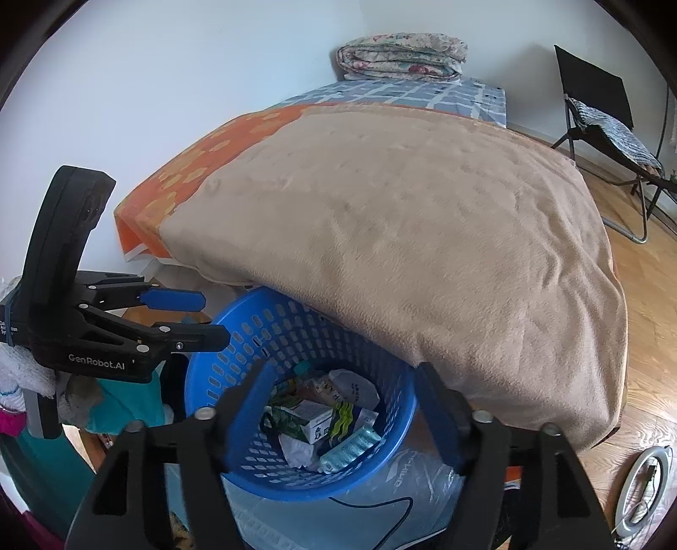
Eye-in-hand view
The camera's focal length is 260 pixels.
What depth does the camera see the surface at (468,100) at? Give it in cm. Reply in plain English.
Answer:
The surface at (468,100) lies at roughly 69.8 cm from the camera.
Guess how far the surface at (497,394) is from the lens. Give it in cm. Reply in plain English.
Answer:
The z-distance from the camera to the surface at (497,394) is 17.2 cm.
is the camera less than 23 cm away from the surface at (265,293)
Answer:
nope
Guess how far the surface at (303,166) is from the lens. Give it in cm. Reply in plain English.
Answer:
The surface at (303,166) lies at roughly 36.1 cm from the camera.
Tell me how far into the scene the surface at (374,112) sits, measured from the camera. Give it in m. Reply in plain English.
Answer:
The camera is separated from the surface at (374,112) by 0.486 m.
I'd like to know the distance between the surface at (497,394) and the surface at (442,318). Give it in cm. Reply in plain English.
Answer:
A straight line from the surface at (497,394) to the surface at (442,318) would be 8.1 cm long.
